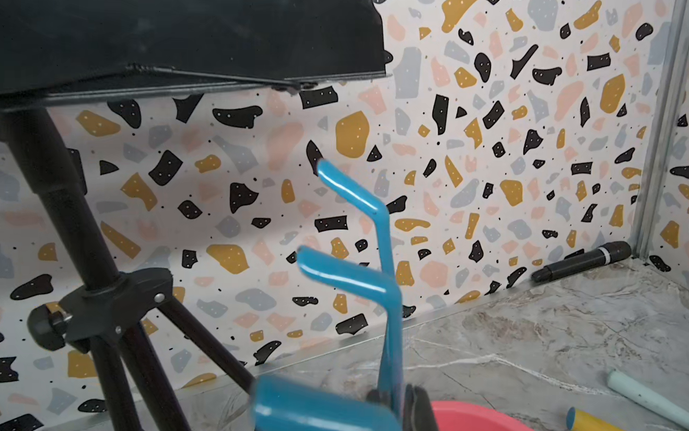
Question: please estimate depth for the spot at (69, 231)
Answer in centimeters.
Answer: Approximately 24.4 centimeters.

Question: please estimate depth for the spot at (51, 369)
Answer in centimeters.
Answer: Approximately 57.4 centimeters.

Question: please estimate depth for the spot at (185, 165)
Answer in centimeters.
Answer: Approximately 50.9 centimeters.

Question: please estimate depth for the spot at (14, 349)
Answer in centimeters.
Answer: Approximately 55.5 centimeters.

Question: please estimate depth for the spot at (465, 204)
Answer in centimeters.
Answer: Approximately 60.0 centimeters.

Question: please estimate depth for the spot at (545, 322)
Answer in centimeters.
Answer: Approximately 56.0 centimeters.

